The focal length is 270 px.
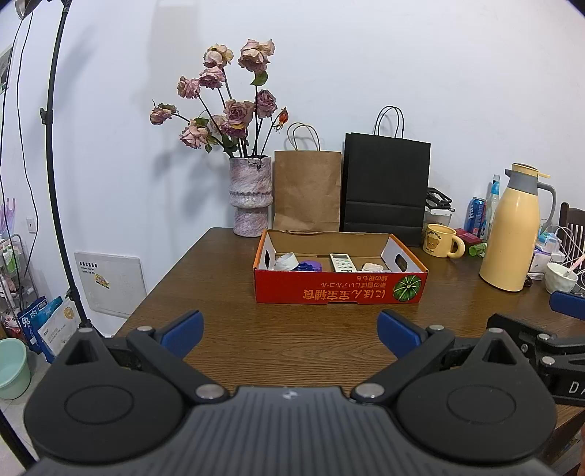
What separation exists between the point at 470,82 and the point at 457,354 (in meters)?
1.049

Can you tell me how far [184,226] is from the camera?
943 millimetres

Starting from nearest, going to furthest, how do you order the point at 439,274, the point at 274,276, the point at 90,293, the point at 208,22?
the point at 274,276 < the point at 439,274 < the point at 208,22 < the point at 90,293

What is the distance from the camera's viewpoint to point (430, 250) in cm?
73.8

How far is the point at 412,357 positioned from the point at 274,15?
99.0 centimetres

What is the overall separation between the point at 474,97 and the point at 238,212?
929 mm

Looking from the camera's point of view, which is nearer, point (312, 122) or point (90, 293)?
point (312, 122)

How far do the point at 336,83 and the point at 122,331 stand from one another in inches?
33.96

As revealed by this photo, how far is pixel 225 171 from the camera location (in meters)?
0.868

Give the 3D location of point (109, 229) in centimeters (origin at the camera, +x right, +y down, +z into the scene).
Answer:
(-76.6, -6.1, 96.5)

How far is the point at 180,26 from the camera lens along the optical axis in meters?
0.676

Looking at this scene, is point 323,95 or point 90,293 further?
point 90,293

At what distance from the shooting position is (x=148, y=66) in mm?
731

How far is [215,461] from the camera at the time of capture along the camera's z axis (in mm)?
36

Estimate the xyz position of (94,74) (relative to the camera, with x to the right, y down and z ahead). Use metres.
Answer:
(-0.797, -0.688, 0.728)

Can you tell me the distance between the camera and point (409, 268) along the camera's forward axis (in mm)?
543

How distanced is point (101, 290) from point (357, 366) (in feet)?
4.028

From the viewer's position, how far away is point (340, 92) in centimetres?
75.9

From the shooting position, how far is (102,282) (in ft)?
3.434

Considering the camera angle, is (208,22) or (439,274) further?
(208,22)

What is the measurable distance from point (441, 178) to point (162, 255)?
42.43 inches

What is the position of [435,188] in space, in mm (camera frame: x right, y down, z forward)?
(507, -197, 848)

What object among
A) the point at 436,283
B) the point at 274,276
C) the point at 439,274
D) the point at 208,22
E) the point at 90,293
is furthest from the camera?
the point at 90,293
